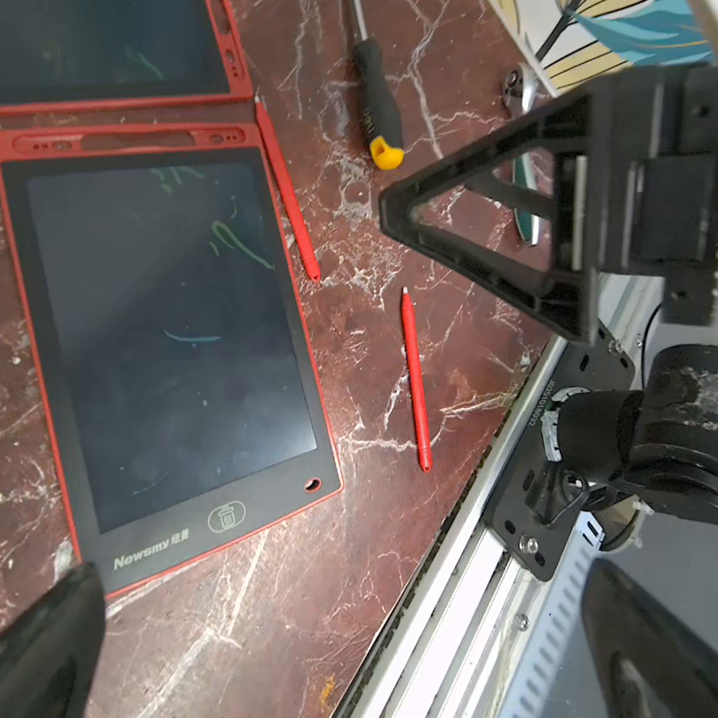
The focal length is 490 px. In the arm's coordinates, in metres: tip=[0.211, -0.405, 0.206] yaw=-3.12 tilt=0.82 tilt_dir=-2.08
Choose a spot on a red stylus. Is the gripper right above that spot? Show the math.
Red stylus: pixel (408, 305)
Where the gripper would land: (174, 479)
Offset right in the picture ≈ 0.152 m
Offset up in the picture ≈ 0.101 m
Picture right, in the arm's axes = (cos(yaw), sin(yaw)) = (cos(-3.12), sin(-3.12)) = (-1.000, -0.022)
Picture up, in the arm's axes = (-sin(yaw), cos(yaw)) = (0.022, -1.000)
Move = offset right * picture right + offset up * picture up = 0.152 * (-1.000, -0.022) + 0.101 * (0.022, -1.000) = (-0.150, -0.104) m
Goal = tip + move = (0.211, -0.405) + (-0.150, -0.104) = (0.061, -0.509) m
Distance to move = sqrt((-0.150)^2 + (-0.104)^2) = 0.183 m
Lined up (within 0.02 m)? 0.183 >= 0.02, so no
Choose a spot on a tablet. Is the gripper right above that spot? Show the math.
Tablet: pixel (143, 225)
Where the gripper would land: (174, 479)
Offset right in the picture ≈ -0.025 m
Offset up in the picture ≈ 0.129 m
Picture right, in the arm's axes = (cos(yaw), sin(yaw)) = (cos(-3.12), sin(-3.12)) = (-1.000, -0.022)
Picture up, in the arm's axes = (-sin(yaw), cos(yaw)) = (0.022, -1.000)
Move = offset right * picture right + offset up * picture up = -0.025 * (-1.000, -0.022) + 0.129 * (0.022, -1.000) = (0.028, -0.128) m
Goal = tip + move = (0.211, -0.405) + (0.028, -0.128) = (0.239, -0.533) m
Distance to move = sqrt(0.028^2 + (-0.128)^2) = 0.131 m
Lined up (within 0.02 m)? 0.131 >= 0.02, so no
